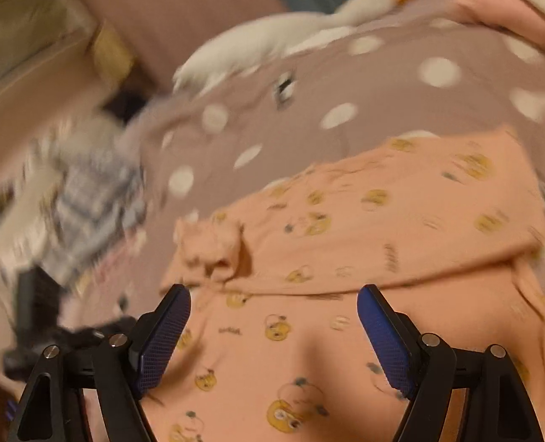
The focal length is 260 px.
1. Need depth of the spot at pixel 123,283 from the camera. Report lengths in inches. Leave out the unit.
18.1
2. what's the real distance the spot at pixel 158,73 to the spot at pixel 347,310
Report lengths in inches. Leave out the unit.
70.3
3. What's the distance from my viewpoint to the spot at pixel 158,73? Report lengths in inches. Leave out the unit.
54.5
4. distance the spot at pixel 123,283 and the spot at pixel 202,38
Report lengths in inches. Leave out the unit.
53.0
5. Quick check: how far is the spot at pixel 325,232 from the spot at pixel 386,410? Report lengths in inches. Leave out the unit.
6.7
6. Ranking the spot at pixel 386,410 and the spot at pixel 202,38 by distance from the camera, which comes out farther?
spot at pixel 202,38
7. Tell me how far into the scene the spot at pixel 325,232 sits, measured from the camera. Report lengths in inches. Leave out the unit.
9.7
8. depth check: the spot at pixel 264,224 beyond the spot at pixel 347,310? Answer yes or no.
yes
